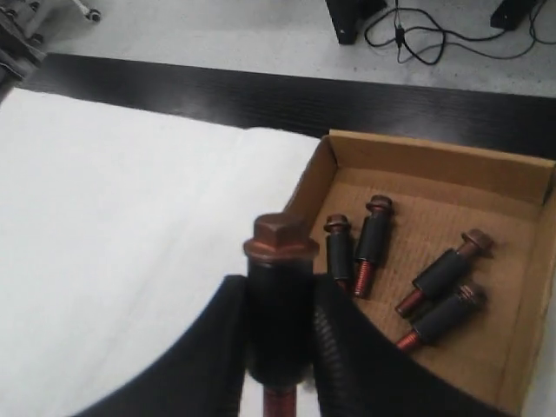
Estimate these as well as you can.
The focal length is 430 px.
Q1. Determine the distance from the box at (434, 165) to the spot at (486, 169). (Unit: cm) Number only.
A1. 3.4

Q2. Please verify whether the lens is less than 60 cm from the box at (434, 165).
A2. Yes.

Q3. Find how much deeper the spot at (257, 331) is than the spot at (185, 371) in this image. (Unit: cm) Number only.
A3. 3.4

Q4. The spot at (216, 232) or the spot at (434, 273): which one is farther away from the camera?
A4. spot at (216, 232)

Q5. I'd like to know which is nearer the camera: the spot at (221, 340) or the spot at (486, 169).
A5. spot at (221, 340)

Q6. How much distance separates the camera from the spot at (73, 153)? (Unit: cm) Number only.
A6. 49.8

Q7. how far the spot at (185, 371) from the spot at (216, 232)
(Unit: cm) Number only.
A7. 29.9

